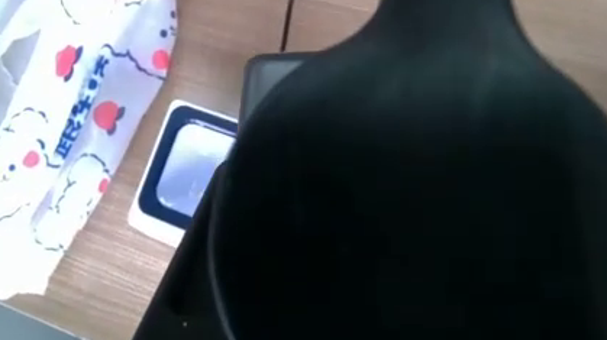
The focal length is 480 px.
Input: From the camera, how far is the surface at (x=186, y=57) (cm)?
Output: The depth of the surface at (x=186, y=57) is 48.3 centimetres.
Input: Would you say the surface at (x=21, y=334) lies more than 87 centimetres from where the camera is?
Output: Yes.
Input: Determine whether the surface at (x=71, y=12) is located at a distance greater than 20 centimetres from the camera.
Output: Yes.
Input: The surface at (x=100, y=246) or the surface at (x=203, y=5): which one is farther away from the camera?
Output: Between the surface at (x=203, y=5) and the surface at (x=100, y=246), the one that lies farther from the camera is the surface at (x=203, y=5).
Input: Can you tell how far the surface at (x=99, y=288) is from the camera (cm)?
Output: Seen from the camera, the surface at (x=99, y=288) lies at a depth of 41.2 centimetres.
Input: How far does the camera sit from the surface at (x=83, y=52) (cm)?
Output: Measured from the camera, the surface at (x=83, y=52) is 38.9 centimetres away.
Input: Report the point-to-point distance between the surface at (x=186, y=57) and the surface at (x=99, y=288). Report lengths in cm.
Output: The distance of the surface at (x=186, y=57) from the surface at (x=99, y=288) is about 24.2 centimetres.
